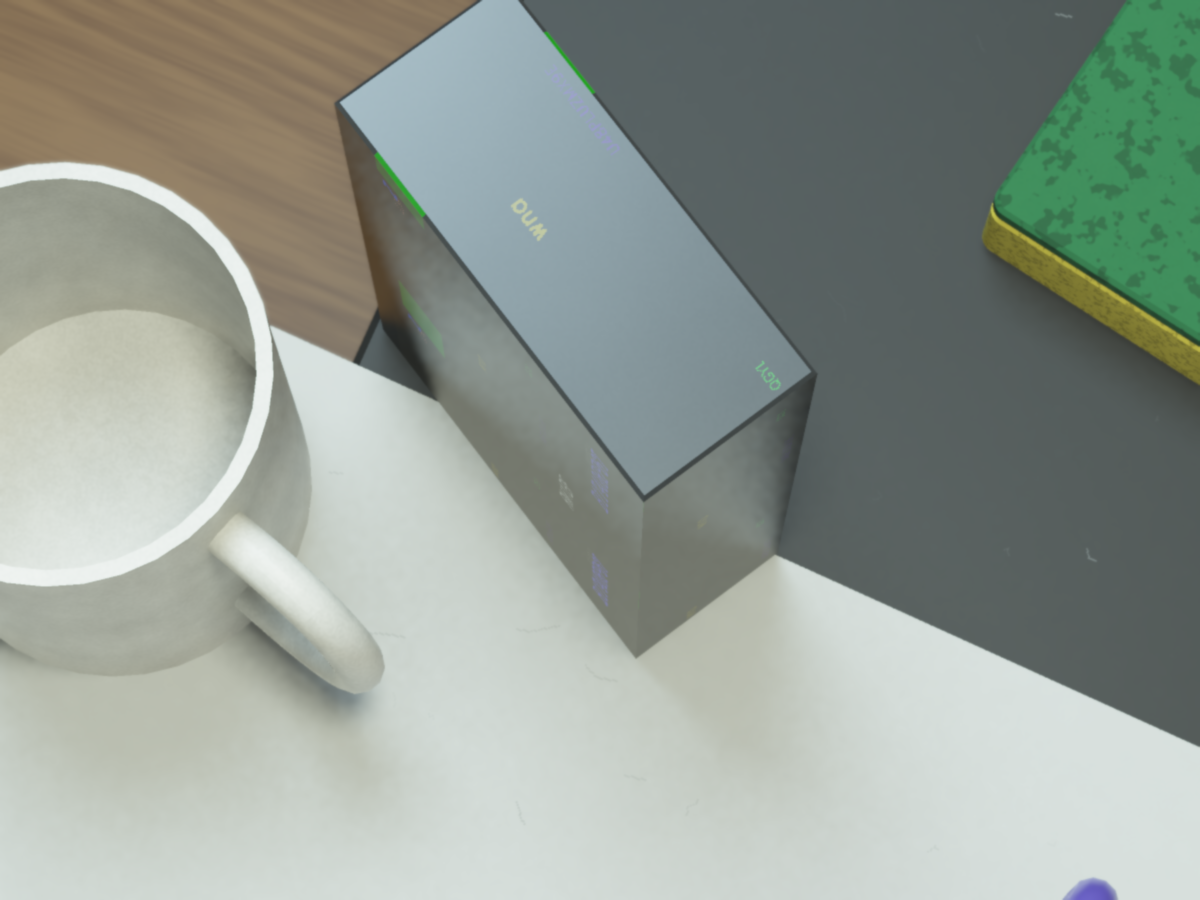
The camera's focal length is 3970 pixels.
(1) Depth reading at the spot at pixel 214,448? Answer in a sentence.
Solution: The depth of the spot at pixel 214,448 is 84.1 cm.
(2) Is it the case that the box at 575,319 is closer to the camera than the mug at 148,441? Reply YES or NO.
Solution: YES
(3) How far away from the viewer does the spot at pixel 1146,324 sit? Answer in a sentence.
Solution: The camera sees the spot at pixel 1146,324 at a depth of 83.2 cm.
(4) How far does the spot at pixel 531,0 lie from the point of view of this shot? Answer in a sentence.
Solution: The range from the camera to the spot at pixel 531,0 is 86.7 cm.
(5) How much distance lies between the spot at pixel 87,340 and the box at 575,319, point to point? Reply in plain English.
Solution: Straight-line distance, the spot at pixel 87,340 to the box at 575,319: 19.2 cm.
